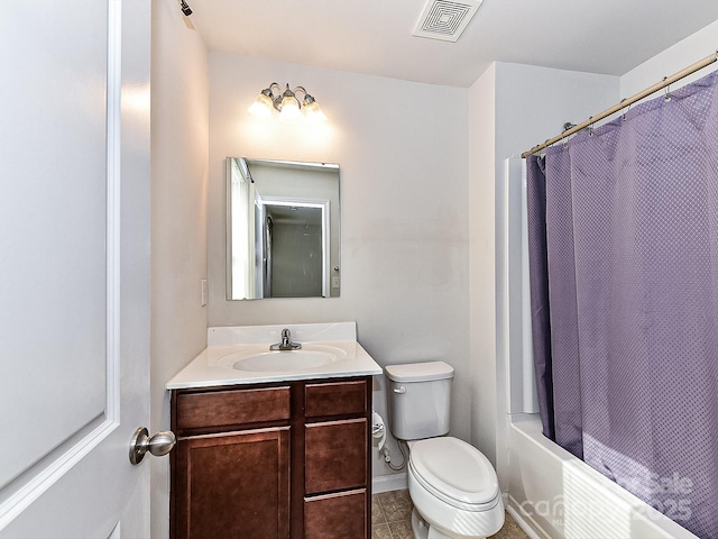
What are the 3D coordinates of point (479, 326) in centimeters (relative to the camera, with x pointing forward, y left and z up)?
(201, -71, -33)

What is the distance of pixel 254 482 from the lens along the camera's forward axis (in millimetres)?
1334

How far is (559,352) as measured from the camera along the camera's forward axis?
1.61 meters

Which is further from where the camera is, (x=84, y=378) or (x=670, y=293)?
(x=670, y=293)

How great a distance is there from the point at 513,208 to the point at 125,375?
185 centimetres

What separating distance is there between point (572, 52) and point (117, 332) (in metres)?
2.30

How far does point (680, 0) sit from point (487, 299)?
151 cm

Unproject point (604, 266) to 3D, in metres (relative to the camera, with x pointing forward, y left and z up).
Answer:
(1.40, -1.01, 0.01)

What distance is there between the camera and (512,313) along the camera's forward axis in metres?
1.83

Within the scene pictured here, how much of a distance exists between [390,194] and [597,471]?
1624 millimetres

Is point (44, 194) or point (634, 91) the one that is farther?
point (634, 91)

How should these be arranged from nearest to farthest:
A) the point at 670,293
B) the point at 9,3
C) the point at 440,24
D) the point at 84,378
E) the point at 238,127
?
the point at 9,3 → the point at 84,378 → the point at 670,293 → the point at 440,24 → the point at 238,127

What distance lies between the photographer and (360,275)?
1.98 m

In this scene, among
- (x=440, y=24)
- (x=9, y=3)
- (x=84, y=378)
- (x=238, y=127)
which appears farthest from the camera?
(x=238, y=127)

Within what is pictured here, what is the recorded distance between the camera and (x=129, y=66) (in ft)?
2.06

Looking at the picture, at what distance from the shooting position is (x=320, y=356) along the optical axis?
66.6 inches

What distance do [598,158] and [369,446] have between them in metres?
1.53

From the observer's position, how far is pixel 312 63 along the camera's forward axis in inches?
74.2

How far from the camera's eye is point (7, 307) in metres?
0.37

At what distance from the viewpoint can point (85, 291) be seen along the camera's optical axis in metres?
0.50

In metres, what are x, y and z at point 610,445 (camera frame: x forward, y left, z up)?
(1.36, -1.01, -0.70)

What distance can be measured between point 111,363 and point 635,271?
160 cm

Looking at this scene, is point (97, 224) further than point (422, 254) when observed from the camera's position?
No
